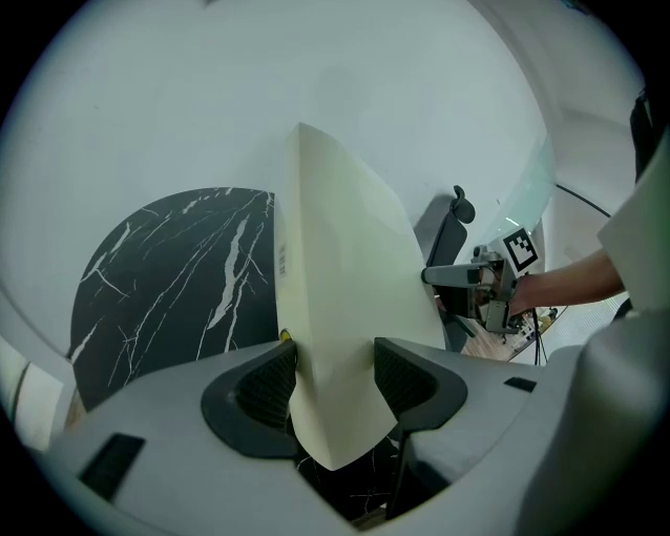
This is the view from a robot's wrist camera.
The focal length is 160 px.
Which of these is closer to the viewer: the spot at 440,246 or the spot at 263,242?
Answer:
The spot at 263,242.
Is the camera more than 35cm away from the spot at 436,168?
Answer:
Yes.
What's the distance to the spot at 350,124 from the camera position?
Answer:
63.3cm.
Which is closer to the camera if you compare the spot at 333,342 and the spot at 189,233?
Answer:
The spot at 333,342.
